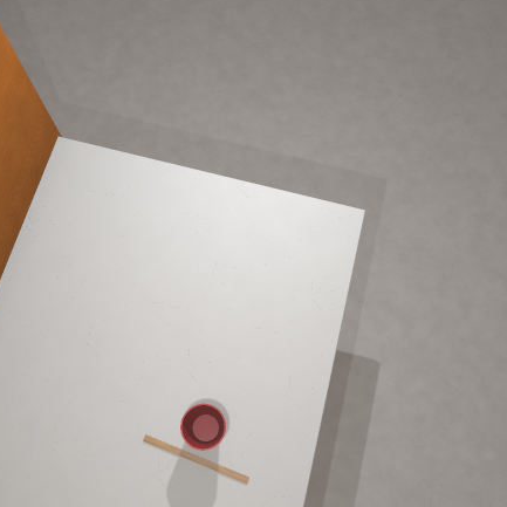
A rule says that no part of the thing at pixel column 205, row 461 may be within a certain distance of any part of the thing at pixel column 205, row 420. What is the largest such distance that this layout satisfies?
About 26 millimetres.
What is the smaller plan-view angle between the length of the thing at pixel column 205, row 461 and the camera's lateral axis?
About 21 degrees.
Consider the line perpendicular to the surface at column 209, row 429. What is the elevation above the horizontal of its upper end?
About 90 degrees.
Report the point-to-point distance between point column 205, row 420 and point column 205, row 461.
About 78 millimetres.
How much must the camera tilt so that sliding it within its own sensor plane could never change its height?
About 21 degrees.
